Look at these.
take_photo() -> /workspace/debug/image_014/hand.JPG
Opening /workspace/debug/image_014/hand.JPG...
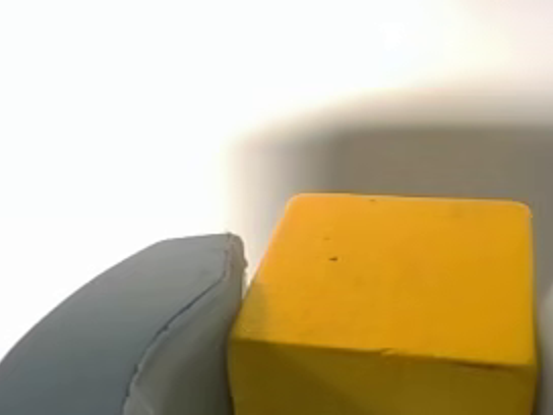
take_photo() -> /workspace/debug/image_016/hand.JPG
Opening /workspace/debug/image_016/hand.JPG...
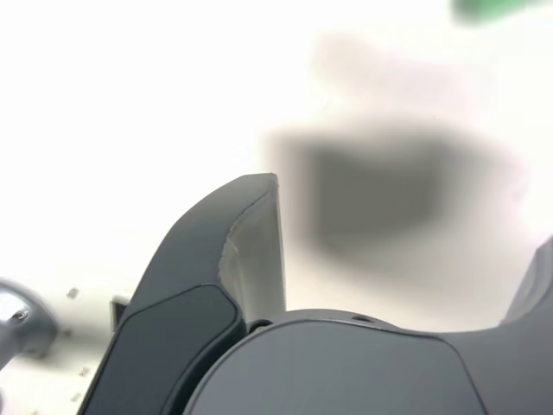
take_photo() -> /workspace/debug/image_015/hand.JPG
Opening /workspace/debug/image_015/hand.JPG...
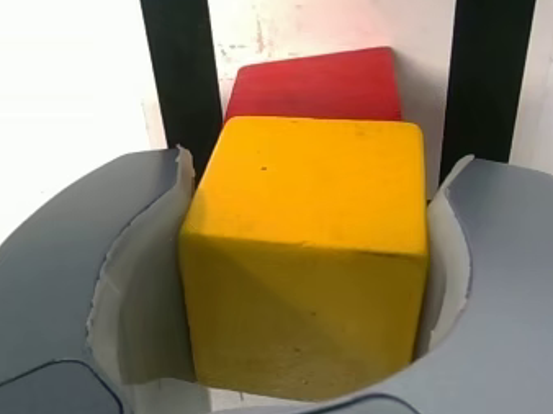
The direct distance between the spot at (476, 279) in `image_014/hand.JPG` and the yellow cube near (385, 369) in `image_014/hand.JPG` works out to 20 millimeters.
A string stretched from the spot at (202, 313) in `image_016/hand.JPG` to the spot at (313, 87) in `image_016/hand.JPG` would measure 160 millimeters.
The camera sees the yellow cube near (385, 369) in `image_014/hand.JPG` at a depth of 98 millimeters.
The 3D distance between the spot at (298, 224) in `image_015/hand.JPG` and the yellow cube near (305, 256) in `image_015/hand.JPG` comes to 6 millimeters.
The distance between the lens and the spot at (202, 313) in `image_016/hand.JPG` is 68 millimeters.
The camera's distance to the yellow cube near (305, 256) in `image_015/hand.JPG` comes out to 101 millimeters.
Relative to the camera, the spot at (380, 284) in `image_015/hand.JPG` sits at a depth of 101 millimeters.
